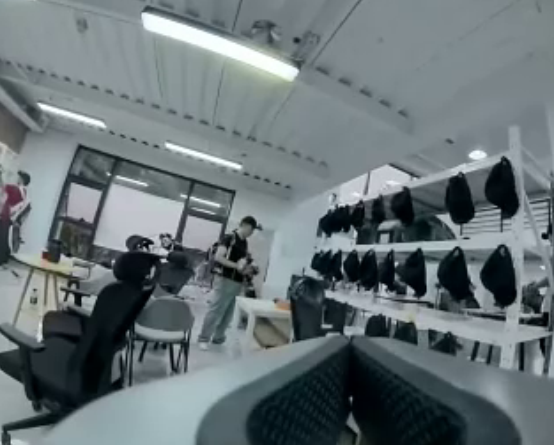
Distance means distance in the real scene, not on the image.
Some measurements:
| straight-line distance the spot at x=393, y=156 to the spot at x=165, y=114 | 3.22 m |
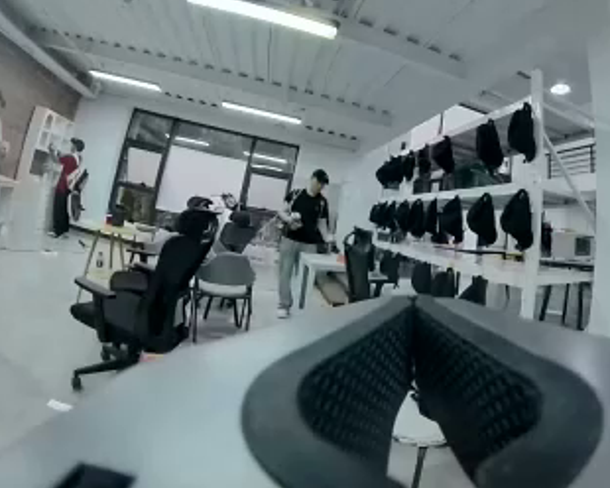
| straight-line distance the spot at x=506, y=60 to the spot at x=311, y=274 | 2.60 m |
